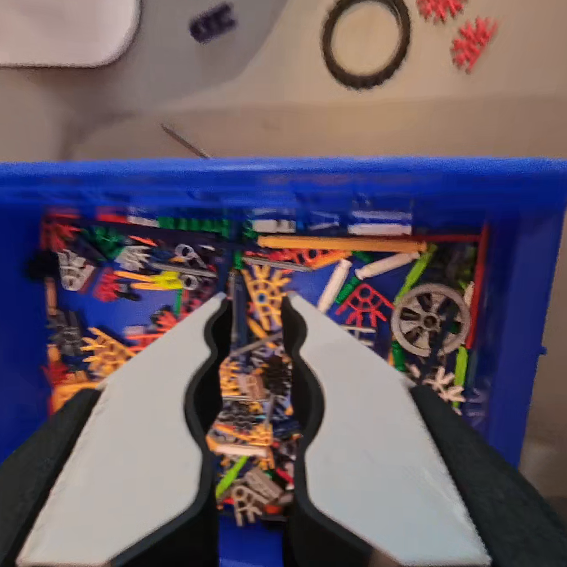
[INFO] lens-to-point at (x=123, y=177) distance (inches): 7.0
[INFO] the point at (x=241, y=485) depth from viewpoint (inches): 10.5
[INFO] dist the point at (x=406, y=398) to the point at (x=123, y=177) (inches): 5.4
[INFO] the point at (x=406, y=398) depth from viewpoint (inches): 3.6
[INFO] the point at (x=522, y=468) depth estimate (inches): 9.8
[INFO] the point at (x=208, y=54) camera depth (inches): 10.6
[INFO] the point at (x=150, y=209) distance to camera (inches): 9.6
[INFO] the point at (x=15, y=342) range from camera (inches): 10.5
